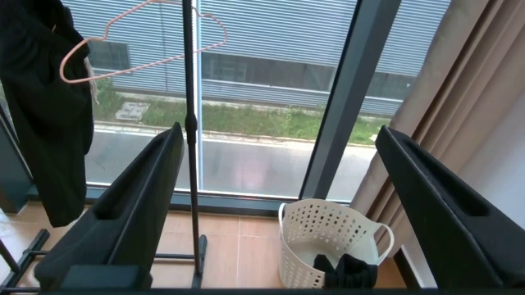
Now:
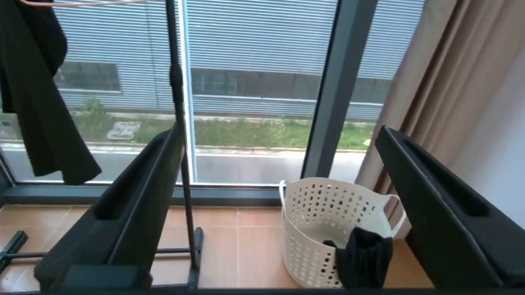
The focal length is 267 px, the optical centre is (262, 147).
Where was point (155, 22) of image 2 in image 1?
[166, 5]
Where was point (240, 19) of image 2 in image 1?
[256, 5]
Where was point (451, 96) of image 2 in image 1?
[467, 104]
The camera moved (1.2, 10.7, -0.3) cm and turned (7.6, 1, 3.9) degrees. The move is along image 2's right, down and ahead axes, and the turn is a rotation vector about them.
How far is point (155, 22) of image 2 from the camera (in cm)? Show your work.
In image 1: (166, 5)
Lens distortion: small
With the camera's turn undone = (166, 5) rotated by (-7.6, -1, -3.9) degrees = (159, 53)
Shift in y = 53 − 22 = 31 px
Pixels from centre = 53 − 147 = -94 px
Depth = (focal length × move down − pixels from centre × move ahead) ÷ shift = (267 × 10.7 − (-94) × (-0.3)) ÷ 31 = (2856.9 − 28.2) ÷ 31 = 2828.7 ÷ 31 = 91.2 cm
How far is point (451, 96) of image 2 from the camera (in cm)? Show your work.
In image 1: (467, 104)
Lens distortion: small
With the camera's turn undone = (467, 104) rotated by (-7.6, -1, -3.9) degrees = (454, 127)
Shift in y = 127 − 96 = 31 px
Pixels from centre = 127 − 147 = -20 px
Depth = (focal length × move down − pixels from centre × move ahead) ÷ shift = (267 × 10.7 − (-20) × (-0.3)) ÷ 31 = (2856.9 − 6) ÷ 31 = 2850.9 ÷ 31 = 92.0 cm
